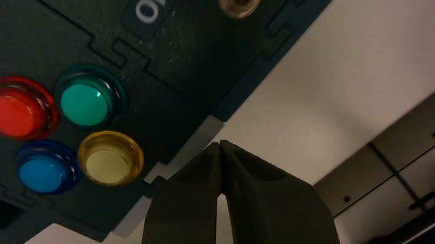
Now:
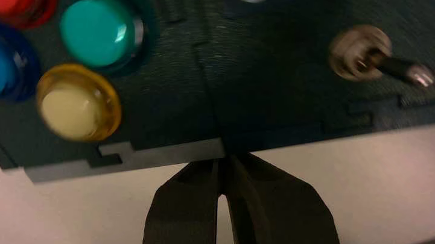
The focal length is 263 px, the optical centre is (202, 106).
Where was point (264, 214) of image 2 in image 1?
on the gripper
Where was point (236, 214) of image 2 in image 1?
on the gripper
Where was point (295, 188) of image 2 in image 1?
on the gripper
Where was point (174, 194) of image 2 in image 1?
on the gripper
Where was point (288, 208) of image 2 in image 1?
on the gripper
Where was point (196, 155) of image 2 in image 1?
on the gripper
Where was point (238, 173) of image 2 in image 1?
on the gripper
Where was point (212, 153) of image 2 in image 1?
on the gripper
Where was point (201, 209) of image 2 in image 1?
on the gripper
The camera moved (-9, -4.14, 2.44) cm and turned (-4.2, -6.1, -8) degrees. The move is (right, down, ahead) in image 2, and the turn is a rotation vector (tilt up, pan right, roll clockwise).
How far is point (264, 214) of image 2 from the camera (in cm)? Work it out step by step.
Match in image 1: it moves with the camera, so can't triangulate
Depth ~ 7.1 cm
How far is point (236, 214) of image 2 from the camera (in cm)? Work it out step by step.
Match in image 1: it moves with the camera, so can't triangulate
Depth ~ 11.1 cm
